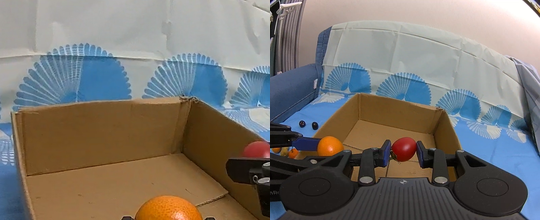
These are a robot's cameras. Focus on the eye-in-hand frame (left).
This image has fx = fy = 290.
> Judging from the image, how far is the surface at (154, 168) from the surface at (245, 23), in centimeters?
59.6 cm
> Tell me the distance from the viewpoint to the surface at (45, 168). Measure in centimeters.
39.3 cm
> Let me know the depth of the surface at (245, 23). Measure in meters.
0.806 m
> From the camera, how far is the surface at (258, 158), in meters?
0.181 m
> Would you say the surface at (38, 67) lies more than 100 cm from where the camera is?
no
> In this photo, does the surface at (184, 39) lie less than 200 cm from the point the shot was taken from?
yes
